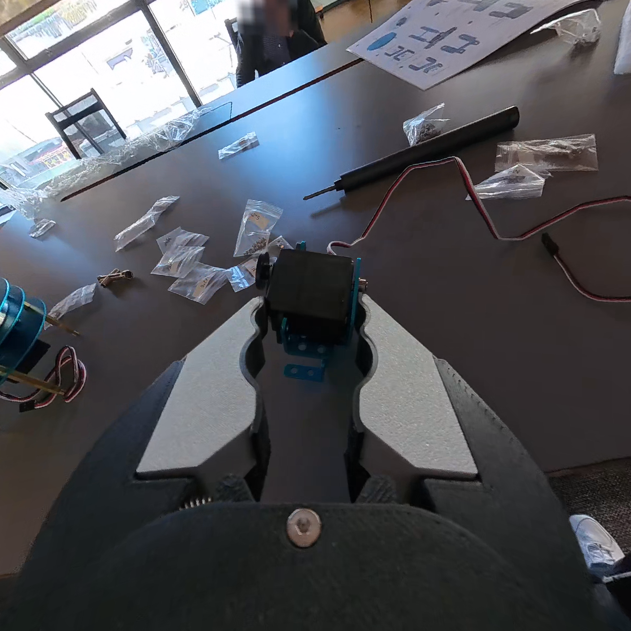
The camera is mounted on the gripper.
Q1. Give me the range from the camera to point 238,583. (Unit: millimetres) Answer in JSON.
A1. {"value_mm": 43}

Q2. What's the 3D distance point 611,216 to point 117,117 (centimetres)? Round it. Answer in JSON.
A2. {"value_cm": 413}

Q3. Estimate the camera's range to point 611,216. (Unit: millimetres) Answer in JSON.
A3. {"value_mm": 182}

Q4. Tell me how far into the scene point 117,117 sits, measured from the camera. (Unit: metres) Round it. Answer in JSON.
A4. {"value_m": 3.05}

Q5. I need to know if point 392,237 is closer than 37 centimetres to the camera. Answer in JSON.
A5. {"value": true}

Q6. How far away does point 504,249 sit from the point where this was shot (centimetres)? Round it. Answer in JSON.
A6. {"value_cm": 19}

